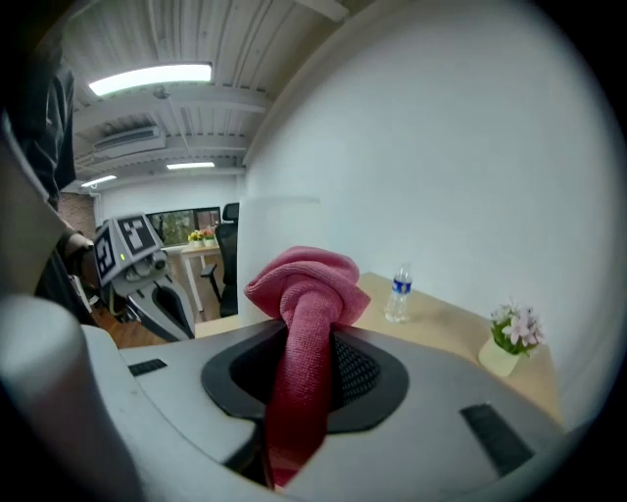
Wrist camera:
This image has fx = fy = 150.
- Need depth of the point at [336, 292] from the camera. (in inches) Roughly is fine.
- 4 inches
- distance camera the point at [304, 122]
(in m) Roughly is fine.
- 1.29 meters
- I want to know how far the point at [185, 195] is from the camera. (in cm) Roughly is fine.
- 364 centimeters
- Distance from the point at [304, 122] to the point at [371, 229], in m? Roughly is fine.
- 1.36 meters
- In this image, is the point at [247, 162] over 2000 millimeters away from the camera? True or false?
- true
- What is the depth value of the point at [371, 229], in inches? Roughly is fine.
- 35 inches
